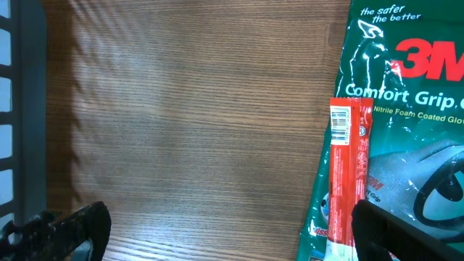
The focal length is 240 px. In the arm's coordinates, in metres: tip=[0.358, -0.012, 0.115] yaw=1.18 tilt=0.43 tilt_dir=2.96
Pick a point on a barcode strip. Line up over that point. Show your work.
Barcode strip: pixel (341, 112)
Going straight down, the gripper lands at: (243, 162)
Error right in the image ≈ 0.080 m
Error up in the image ≈ 0.047 m
Image right, in the arm's axes = (cos(yaw), sin(yaw)) = (cos(1.18), sin(1.18)) = (0.381, 0.925)
Image up, in the arm's axes = (-sin(yaw), cos(yaw)) = (-0.925, 0.381)
Move = error right × image right + error up × image up = 0.080 × (0.381, 0.925) + 0.047 × (-0.925, 0.381) = (-0.013, 0.092) m
New position = tip + move = (0.358, -0.012) + (-0.013, 0.092) = (0.345, 0.080) m
Distance to move = √((-0.013)² + 0.092²) = 0.093 m
Lined up to begin with (within 0.02 m)? 0.093 ≥ 0.02, so no
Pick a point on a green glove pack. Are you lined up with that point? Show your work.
Green glove pack: pixel (402, 62)
Going straight down, the gripper lands at: (243, 162)
Error right in the image ≈ 0.123 m
Error up in the image ≈ 0.085 m
Image right, in the arm's axes = (cos(yaw), sin(yaw)) = (cos(1.18), sin(1.18)) = (0.381, 0.925)
Image up, in the arm's axes = (-sin(yaw), cos(yaw)) = (-0.925, 0.381)
Move = error right × image right + error up × image up = 0.123 × (0.381, 0.925) + 0.085 × (-0.925, 0.381) = (-0.032, 0.146) m
New position = tip + move = (0.358, -0.012) + (-0.032, 0.146) = (0.326, 0.134) m
Distance to move = √((-0.032)² + 0.146²) = 0.149 m
Lined up (within 0.02 m)? 0.149 ≥ 0.02, so no
